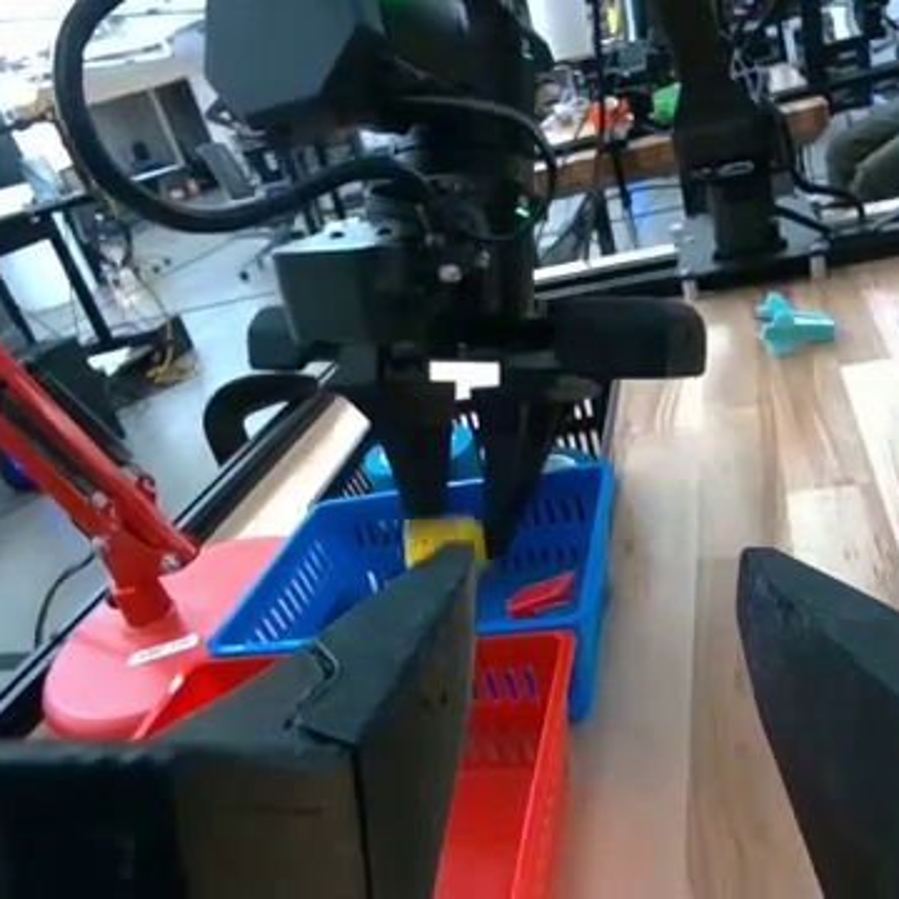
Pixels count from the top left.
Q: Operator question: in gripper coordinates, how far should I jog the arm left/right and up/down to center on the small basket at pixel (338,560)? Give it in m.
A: 0.113 m to the left, 0.133 m down
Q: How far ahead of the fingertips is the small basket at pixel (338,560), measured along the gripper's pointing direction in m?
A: roughly 0.269 m
